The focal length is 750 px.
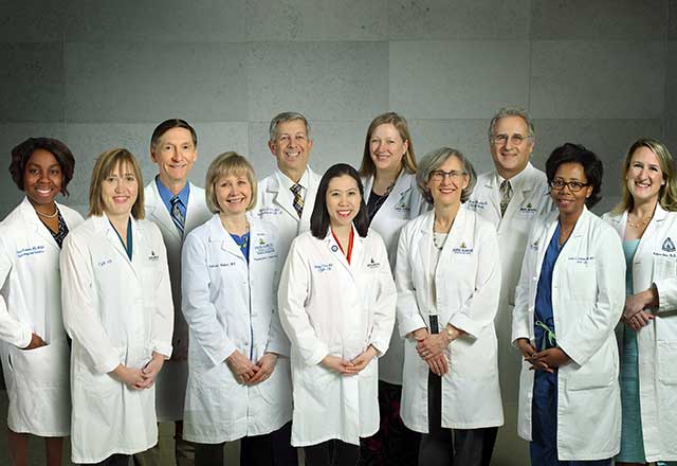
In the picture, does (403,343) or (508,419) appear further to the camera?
(508,419)

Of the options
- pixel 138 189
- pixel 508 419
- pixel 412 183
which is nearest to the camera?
pixel 138 189

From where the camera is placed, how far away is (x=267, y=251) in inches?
133

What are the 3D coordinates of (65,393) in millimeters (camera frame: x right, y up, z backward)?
(-1173, -688, -3230)

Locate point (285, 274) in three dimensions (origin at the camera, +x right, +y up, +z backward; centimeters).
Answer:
(-23, -18, -322)

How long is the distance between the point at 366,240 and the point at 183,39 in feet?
9.39

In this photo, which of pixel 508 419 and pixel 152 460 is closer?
pixel 152 460

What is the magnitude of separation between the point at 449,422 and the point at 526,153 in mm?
1351

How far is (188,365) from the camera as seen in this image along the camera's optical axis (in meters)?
3.42

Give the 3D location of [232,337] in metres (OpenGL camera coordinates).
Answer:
(-0.47, -0.46, -3.30)

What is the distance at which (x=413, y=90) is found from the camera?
5586mm

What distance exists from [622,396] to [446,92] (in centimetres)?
287

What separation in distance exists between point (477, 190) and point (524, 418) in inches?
46.2

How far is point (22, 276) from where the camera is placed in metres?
3.16

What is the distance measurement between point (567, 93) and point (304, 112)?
77.7 inches

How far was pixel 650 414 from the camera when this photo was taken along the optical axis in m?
3.33

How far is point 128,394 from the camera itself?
10.1 ft

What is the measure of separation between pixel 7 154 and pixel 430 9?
3.28 metres

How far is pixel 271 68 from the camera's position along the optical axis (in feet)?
18.1

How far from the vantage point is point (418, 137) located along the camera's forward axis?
5.65 metres

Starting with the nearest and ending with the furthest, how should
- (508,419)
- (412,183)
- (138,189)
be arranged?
(138,189)
(412,183)
(508,419)

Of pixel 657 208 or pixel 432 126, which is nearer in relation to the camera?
pixel 657 208

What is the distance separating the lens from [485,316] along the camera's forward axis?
328 centimetres
